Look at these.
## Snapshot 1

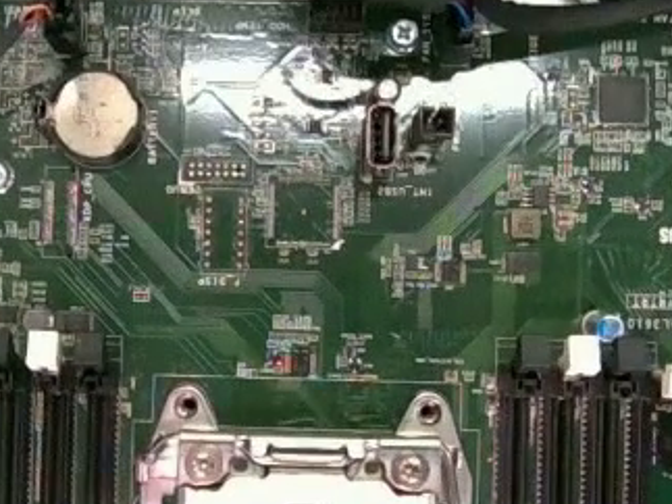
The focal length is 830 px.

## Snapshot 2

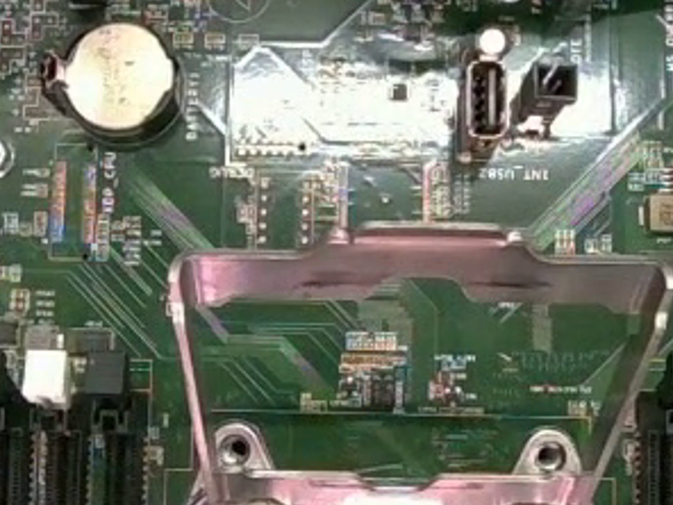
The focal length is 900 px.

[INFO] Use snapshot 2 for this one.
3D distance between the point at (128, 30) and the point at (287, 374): 6.8 cm
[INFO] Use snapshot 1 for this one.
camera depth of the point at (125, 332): 18.7 cm
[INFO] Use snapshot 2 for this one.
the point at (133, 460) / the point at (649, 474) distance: 9.1 cm
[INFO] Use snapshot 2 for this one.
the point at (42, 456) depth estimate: 15.5 cm
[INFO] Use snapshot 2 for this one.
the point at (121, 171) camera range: 16.7 cm
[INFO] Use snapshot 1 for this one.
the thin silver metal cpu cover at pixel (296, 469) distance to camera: 18.1 cm
